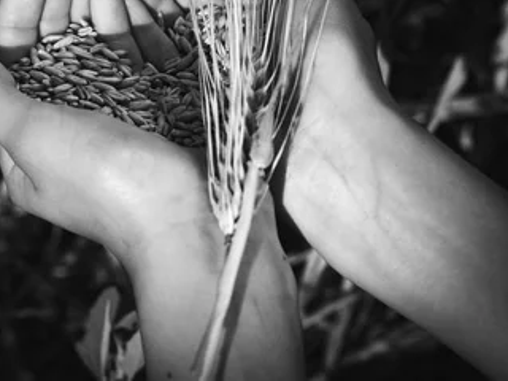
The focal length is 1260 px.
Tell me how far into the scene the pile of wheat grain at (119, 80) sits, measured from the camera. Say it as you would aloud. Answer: Thirty-nine centimetres
